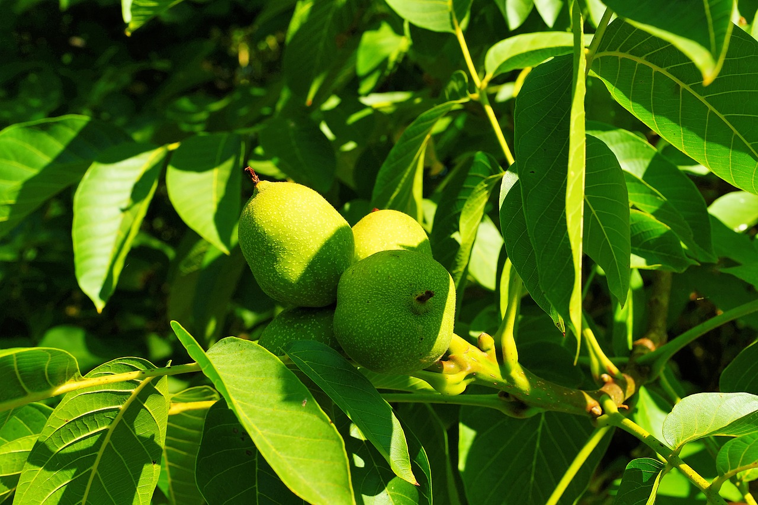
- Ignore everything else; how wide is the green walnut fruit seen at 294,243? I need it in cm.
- 3.9 centimetres.
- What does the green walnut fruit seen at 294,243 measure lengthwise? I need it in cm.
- 5.7 centimetres.
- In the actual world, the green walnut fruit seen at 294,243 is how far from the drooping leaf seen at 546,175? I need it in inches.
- 3.7 inches.
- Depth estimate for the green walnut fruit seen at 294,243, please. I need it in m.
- 0.336 metres.
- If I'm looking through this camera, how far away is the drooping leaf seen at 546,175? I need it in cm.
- 30.6 centimetres.
